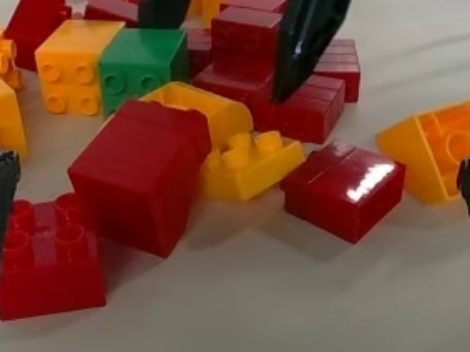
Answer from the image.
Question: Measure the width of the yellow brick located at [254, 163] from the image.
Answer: 2.3 centimetres

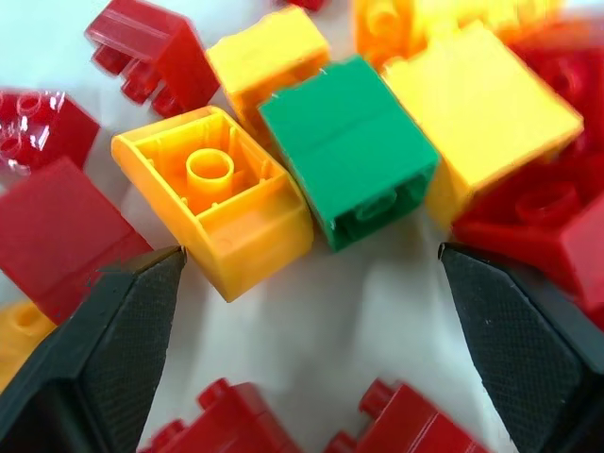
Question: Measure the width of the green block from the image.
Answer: 3.1 centimetres

